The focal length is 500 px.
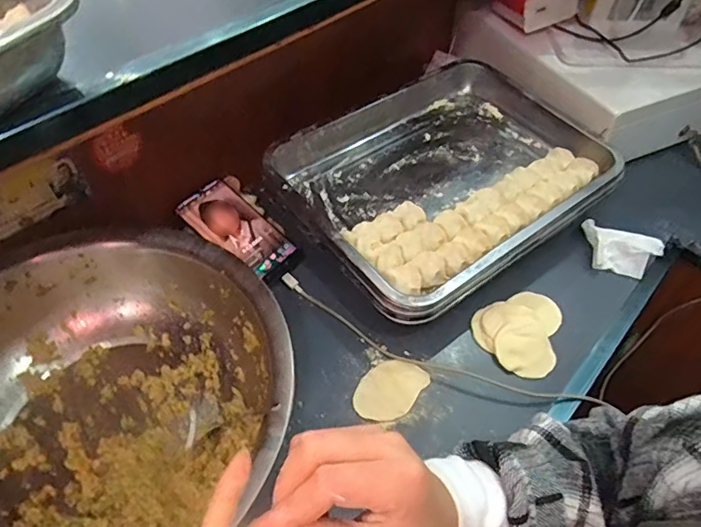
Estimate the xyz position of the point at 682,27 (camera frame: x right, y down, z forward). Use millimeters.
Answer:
(516, -367, 780)

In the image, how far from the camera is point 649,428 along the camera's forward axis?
0.34 m

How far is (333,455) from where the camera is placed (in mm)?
251

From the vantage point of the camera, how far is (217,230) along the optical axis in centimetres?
59.9

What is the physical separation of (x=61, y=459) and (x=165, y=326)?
0.497 feet

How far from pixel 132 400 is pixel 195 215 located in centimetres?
22.1

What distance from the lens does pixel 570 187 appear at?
0.64m

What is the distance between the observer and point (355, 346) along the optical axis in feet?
1.75

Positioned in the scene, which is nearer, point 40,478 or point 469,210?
point 40,478

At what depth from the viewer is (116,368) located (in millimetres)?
513

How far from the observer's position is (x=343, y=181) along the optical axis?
647mm

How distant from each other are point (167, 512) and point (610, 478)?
32.3 cm

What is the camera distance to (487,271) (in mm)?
526

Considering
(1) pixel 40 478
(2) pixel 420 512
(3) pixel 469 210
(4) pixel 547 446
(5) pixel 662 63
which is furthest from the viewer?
(5) pixel 662 63

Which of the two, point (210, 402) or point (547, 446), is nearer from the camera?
point (547, 446)

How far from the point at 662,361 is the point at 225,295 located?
24.95 inches

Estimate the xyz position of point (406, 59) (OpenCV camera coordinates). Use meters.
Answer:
(0.093, -0.337, 0.830)

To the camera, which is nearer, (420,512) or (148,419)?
(420,512)

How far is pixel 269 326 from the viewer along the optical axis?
43.7 cm

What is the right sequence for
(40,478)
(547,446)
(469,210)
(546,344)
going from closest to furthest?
(547,446) < (40,478) < (546,344) < (469,210)

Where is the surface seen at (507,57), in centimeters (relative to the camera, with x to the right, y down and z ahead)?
(24.4, -32.0, 78.1)

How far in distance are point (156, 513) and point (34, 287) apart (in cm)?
25.6

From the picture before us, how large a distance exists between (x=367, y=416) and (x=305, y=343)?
103 millimetres
